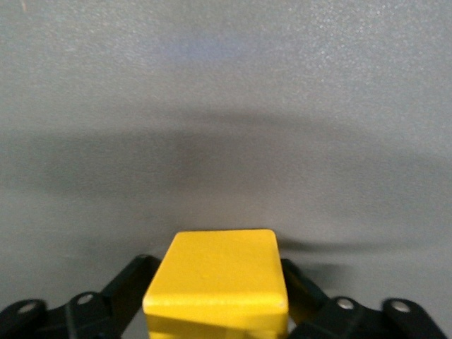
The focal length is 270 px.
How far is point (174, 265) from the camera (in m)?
0.111
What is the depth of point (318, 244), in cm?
13.7
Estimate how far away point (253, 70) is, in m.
0.119
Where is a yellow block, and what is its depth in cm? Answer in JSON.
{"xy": [217, 287], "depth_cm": 9.7}
